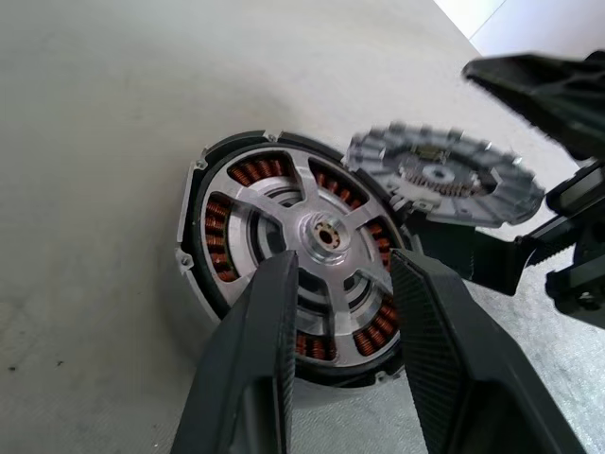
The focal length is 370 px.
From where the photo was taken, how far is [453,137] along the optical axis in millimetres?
170

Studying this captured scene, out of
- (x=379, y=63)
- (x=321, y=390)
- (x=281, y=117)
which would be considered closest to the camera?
(x=321, y=390)

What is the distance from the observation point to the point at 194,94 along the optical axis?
17.7cm

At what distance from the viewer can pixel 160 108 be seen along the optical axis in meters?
0.16

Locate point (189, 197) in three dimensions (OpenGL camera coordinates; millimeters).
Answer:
(-38, 11, -124)

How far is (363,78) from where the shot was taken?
0.28 meters

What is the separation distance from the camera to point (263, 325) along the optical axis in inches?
2.82

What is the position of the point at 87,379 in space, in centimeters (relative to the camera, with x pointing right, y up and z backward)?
(-5.5, -3.9, -9.5)

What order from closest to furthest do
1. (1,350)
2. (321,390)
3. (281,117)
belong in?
(1,350)
(321,390)
(281,117)

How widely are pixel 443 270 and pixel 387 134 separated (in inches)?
4.00

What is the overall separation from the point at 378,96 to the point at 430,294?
0.23m

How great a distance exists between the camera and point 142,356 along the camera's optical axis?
104 mm

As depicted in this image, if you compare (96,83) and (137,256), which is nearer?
(137,256)

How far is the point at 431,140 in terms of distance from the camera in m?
0.17

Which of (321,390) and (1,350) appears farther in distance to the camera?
(321,390)

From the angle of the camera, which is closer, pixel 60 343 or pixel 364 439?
pixel 60 343

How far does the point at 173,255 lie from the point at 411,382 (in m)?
0.08

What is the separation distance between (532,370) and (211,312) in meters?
0.08

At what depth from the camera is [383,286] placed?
137mm

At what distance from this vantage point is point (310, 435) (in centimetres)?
11.4

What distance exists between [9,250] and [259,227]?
0.07 metres

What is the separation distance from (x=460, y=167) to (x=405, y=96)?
0.535 ft

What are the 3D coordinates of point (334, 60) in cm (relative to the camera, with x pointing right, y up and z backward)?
(2.4, 12.6, -27.6)
